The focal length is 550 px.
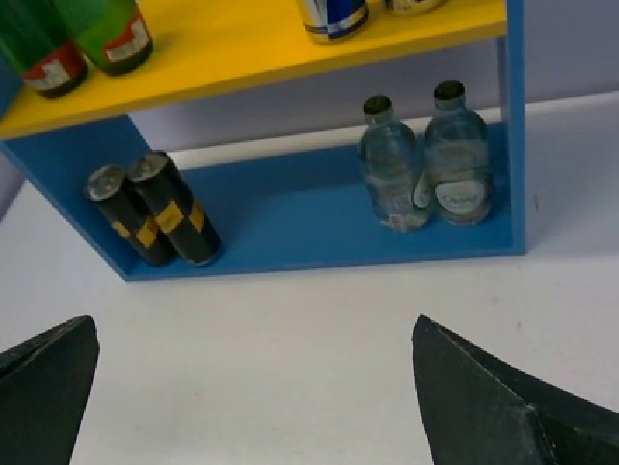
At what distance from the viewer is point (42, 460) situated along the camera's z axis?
0.362ft

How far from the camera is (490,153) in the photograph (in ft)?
1.846

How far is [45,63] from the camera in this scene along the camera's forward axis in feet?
1.679

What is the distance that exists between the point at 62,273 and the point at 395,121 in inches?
20.67

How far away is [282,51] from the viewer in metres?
0.452

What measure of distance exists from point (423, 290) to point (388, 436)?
0.162 metres

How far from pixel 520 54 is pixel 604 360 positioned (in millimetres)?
277

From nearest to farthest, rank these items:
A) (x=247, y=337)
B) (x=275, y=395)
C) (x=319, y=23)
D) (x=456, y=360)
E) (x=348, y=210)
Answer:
(x=456, y=360)
(x=319, y=23)
(x=275, y=395)
(x=247, y=337)
(x=348, y=210)

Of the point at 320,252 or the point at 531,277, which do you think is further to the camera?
the point at 320,252

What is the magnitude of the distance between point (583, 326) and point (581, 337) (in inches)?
0.47

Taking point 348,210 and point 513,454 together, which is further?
point 348,210

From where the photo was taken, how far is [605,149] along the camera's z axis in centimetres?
64.3

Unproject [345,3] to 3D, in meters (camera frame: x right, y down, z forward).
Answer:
(0.026, -0.170, 0.422)

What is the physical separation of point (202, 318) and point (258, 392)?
0.129 meters

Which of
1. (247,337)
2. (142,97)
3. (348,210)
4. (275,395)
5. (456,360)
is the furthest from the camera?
(348,210)

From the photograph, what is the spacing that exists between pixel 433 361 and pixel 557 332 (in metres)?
0.450

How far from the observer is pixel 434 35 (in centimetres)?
40.8

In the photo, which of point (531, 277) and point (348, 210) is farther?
point (348, 210)

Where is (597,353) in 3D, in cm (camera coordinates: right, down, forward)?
(25.7, 10.9, 50.4)

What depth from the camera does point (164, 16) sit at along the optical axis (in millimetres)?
562

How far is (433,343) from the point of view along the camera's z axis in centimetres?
13.0

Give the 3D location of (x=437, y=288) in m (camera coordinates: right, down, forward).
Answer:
(0.134, 0.060, 0.591)

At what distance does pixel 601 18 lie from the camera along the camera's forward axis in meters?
0.652
